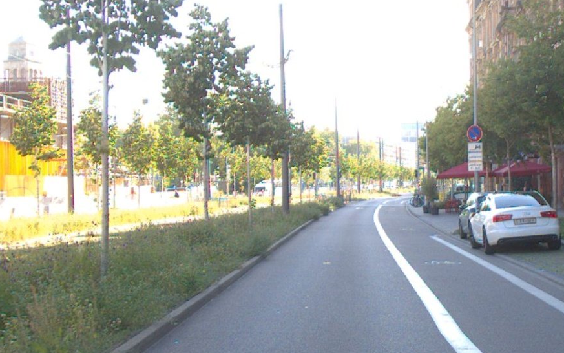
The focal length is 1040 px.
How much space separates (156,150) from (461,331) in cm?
5488

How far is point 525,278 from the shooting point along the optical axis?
16.8 metres

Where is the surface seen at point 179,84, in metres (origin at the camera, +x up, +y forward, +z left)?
(1.99, 24.01, 2.30)

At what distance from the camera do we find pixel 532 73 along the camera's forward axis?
106 ft

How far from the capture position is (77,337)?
362 inches

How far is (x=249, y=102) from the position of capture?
111 ft

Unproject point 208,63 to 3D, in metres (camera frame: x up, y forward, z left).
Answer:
(2.44, 23.87, 1.63)

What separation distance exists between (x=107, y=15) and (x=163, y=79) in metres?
11.2

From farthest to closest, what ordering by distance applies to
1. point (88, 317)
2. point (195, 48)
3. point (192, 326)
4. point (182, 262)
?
point (195, 48)
point (182, 262)
point (192, 326)
point (88, 317)

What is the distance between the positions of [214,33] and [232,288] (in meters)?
10.2

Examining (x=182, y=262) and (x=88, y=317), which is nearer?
(x=88, y=317)

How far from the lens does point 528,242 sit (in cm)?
2611

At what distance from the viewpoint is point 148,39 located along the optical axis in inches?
573

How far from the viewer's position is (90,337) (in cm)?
919

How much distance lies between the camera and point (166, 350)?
9569mm

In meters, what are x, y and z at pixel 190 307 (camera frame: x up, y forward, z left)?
(-1.50, 12.61, 1.09)

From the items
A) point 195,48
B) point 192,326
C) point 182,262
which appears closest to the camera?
point 192,326

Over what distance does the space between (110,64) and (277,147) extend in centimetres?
2919

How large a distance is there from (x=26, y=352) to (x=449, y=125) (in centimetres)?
5626

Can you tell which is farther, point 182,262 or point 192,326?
point 182,262

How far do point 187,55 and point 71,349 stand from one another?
15.5 meters

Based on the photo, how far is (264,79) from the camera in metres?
34.2
